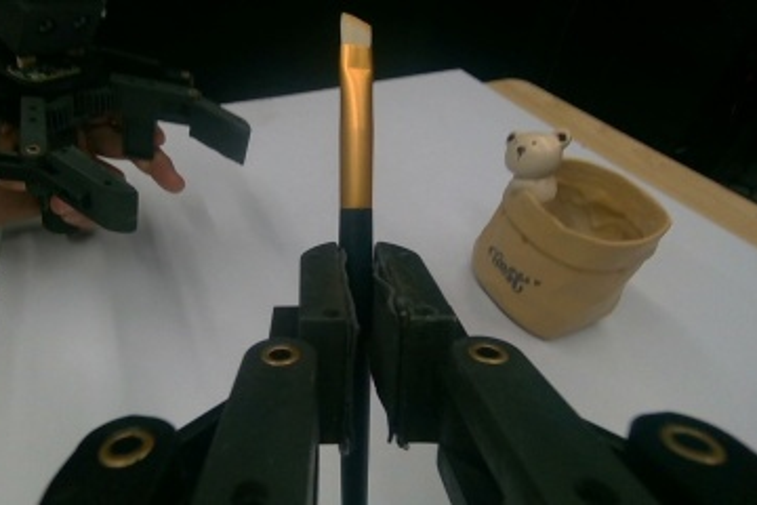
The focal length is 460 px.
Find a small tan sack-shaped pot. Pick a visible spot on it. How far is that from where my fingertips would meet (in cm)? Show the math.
Where the fingertips would meet: pixel (352, 279), depth ~ 11.2 cm
Small tan sack-shaped pot: pixel (560, 249), depth ~ 22.5 cm
Forward = object depth - fingertip depth = 22.5 - 11.2 = 11.3 cm
Right of the fingertips ~ 11.2 cm
Down from the fingertips ~ -0.8 cm
Distance = sqrt(forward**2 + right**2 + down**2) = sqrt(11.3**2 + 11.2**2 + (-0.8)**2) = 15.9 cm
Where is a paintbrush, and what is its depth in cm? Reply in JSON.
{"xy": [356, 51], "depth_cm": 8.5}
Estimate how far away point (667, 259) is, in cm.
32.0
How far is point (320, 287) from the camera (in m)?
0.079
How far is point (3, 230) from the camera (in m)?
0.322
